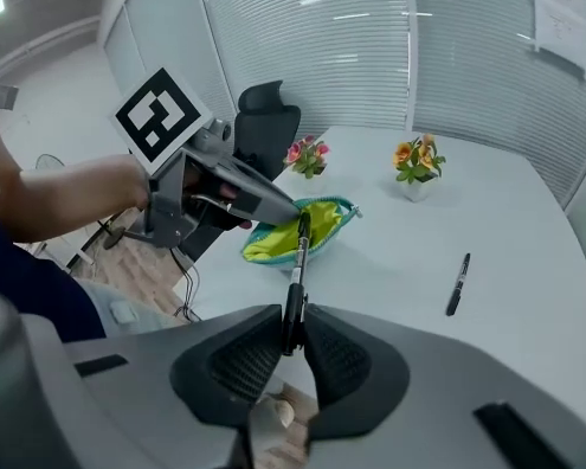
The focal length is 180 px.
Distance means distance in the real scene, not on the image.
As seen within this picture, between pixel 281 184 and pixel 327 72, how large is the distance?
646mm

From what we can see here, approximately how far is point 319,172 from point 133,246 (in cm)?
263.8

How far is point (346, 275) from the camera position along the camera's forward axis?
31.3 cm

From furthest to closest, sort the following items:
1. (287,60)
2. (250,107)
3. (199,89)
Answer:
(199,89) → (250,107) → (287,60)

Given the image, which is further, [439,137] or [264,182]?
[439,137]

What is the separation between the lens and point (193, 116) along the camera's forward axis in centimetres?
9.8

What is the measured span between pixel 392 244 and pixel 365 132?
641mm

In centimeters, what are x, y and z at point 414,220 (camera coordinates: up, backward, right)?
(2.6, -35.4, 27.1)

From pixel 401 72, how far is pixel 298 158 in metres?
0.68

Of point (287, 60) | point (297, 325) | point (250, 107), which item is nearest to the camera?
point (297, 325)

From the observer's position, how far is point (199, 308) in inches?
12.55

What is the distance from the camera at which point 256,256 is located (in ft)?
0.59

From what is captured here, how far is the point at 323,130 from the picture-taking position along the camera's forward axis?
2.930 ft

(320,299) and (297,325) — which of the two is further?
(320,299)

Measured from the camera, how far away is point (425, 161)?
0.30 m

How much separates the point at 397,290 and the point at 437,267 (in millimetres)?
97

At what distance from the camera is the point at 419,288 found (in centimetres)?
26.5

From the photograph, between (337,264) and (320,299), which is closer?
(320,299)

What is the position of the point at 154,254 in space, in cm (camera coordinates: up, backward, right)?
(-24.5, -172.8, -154.7)

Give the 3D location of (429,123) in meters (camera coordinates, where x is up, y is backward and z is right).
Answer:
(0.490, -0.608, 0.622)

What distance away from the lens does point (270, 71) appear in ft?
2.46

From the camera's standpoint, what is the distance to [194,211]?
0.566ft

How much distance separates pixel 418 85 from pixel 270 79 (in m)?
0.76
